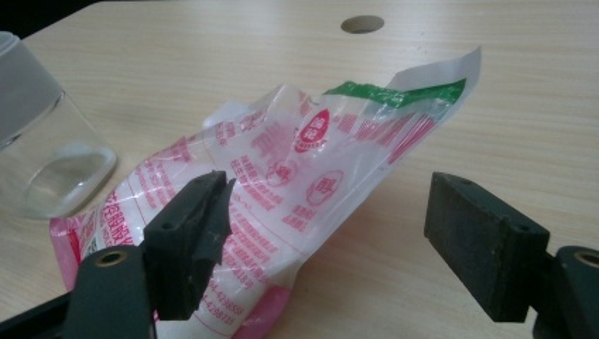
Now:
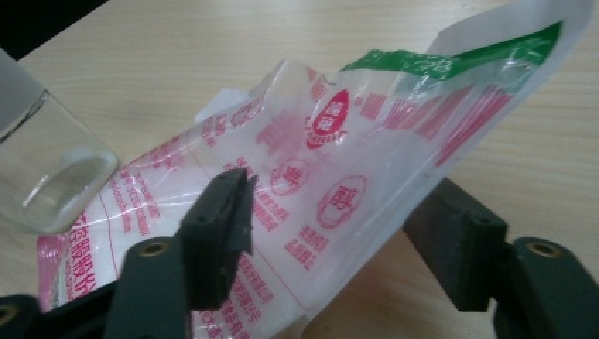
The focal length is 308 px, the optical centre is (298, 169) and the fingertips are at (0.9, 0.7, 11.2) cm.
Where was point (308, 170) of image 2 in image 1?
[297, 168]
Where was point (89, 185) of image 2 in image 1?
[90, 179]
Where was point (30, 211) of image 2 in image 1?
[29, 198]
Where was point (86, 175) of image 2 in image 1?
[86, 170]
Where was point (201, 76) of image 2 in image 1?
[193, 87]
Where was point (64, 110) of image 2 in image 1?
[76, 109]
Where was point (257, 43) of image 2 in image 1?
[245, 61]
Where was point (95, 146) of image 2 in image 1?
[95, 142]
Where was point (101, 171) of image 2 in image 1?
[100, 166]
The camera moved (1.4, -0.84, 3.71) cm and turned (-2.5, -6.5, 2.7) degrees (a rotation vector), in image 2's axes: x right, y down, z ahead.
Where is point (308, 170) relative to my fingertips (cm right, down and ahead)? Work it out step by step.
Same point in image 1: (297, 168)
Lens distortion: small
Without the rotation = (297, 168) rotated by (2.5, 6.5, -2.7) degrees = (332, 154)
Parallax in x = 332 - 308 = 24 px
Pixels from centre = 332 - 298 = 34 px
Depth = (focal length · move right - pixels from centre · move ahead) / parallax = (308 · 1.4 - 34 · 3.71) / 24 = (431.2 - 126.14) / 24 = 305.06 / 24 = 12.7 cm
Right of the camera = (x - centre x) · depth / focal length = (308 - 298) · 12.7 / 308 = 0.4 cm
Down from the camera = (y - centre y) · depth / focal length = (170 - 169) · 12.7 / 308 = 0.0 cm
From the fingertips = (right, down, depth) - fingertips = (0.4, 0.0, 12.7) - (0.9, 0.7, 11.2) = (-0.5, -0.7, 1.5) cm
Between the fingers? no
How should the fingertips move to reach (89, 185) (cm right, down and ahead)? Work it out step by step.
Same point in image 1: (90, 179)
Lens distortion: small
Without the rotation = (90, 179) rotated by (2.5, 6.5, -2.7) degrees = (138, 174)
Parallax in x = 138 - 89 = 49 px
Pixels from centre = 138 - 298 = -160 px
Depth = (focal length · move right - pixels from centre · move ahead) / parallax = (308 · 1.4 - (-160) · 3.71) / 49 = (431.2 - (-593.6)) / 49 = 1024.8 / 49 = 20.9 cm
Right of the camera ≈ -14.4 cm
Down from the camera ≈ 1.1 cm
From the fingertips = (right, down, depth) - fingertips = (-14.4, 1.1, 20.9) - (0.9, 0.7, 11.2) = (-15.3, 0.4, 9.7) cm
Between the fingers? no
